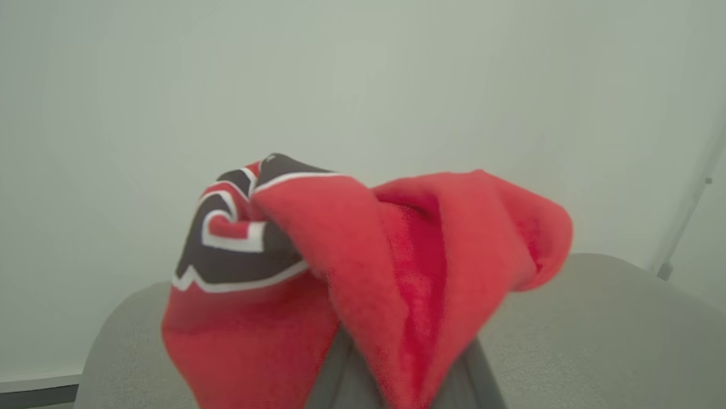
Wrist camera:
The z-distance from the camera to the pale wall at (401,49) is 682 mm.
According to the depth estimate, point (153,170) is 641 mm from the camera.
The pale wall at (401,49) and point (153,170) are 458 mm apart.
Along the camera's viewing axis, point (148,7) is 550 mm out.
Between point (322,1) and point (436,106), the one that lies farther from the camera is point (436,106).
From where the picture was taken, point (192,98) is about 616 mm away.
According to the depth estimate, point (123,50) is 562 mm from the camera.
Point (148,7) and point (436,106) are 488 mm apart.
